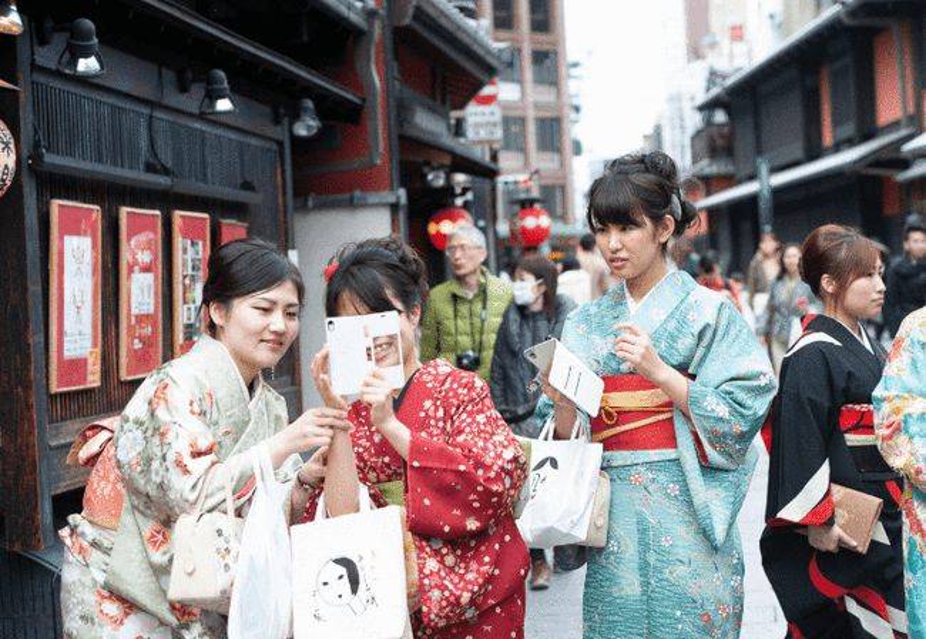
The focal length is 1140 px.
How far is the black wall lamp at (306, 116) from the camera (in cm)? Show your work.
Endpoints: (306, 97), (306, 138)
Real size ≈ 35.0 cm
Size in pixels = 138 - 97 = 41 px
Depth = focal length * real size / size in pixels = 1140 * 35.0 / 41 = 973.2 cm
